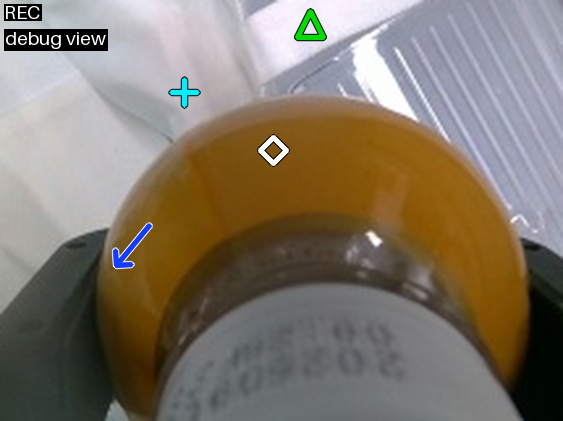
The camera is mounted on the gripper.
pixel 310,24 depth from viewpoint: 20.4 centimetres
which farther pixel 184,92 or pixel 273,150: pixel 184,92
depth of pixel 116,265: 8.2 centimetres
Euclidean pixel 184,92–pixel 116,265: 15.4 centimetres
